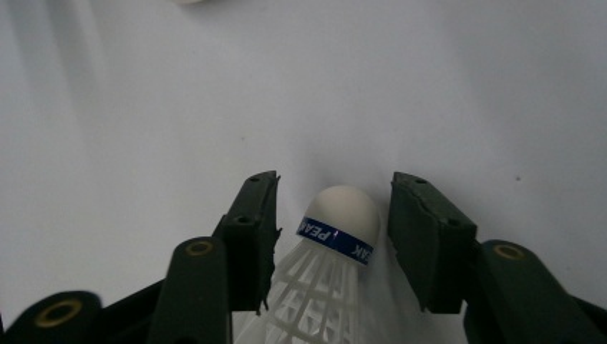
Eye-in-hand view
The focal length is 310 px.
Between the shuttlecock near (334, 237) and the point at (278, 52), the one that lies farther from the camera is the point at (278, 52).
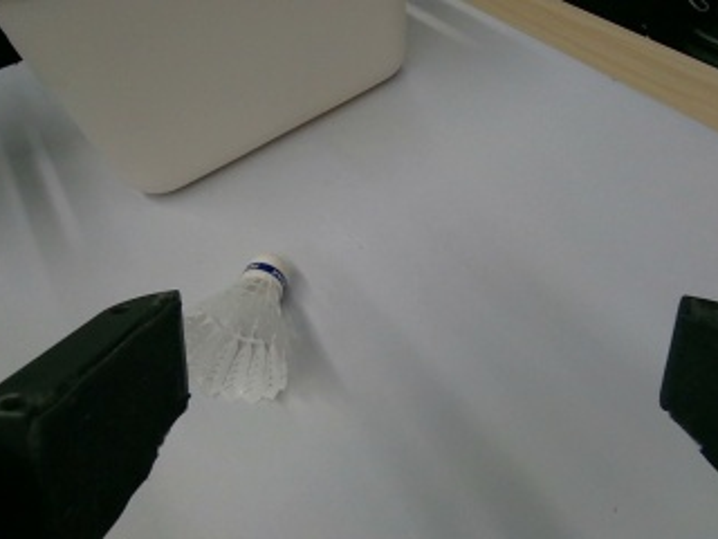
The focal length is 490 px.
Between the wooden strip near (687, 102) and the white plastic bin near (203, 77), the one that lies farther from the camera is the wooden strip.
